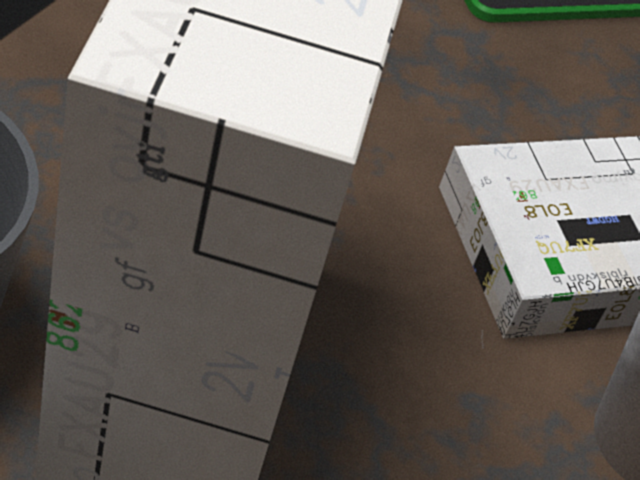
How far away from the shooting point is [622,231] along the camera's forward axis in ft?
1.759

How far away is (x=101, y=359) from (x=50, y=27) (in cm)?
28.9

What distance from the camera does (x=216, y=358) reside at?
322 mm

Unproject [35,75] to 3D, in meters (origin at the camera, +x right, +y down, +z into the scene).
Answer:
(-0.118, -0.068, 0.566)

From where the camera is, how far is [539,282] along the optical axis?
0.509 metres

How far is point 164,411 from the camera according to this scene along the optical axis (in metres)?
0.342

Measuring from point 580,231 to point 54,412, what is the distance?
0.251 metres

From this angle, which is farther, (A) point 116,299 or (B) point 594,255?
(B) point 594,255

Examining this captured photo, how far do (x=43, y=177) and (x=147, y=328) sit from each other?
0.225 m

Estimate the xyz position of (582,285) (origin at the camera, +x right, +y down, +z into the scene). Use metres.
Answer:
(0.098, 0.017, 0.513)

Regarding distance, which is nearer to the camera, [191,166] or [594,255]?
[191,166]

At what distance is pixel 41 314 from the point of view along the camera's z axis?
487 mm

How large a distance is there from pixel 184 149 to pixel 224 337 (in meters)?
0.058

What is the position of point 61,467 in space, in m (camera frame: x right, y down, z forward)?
(-0.070, 0.062, 0.371)

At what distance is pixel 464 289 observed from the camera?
53.4cm

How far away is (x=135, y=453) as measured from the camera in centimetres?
35.8

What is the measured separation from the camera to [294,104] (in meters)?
0.275

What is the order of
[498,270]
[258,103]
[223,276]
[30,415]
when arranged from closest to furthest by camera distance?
[258,103] → [223,276] → [30,415] → [498,270]

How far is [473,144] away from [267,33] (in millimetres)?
313

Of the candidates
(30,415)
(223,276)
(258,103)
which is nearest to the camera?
(258,103)

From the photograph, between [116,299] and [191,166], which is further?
[116,299]

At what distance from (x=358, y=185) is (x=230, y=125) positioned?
0.965 ft

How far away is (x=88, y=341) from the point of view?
1.076 feet
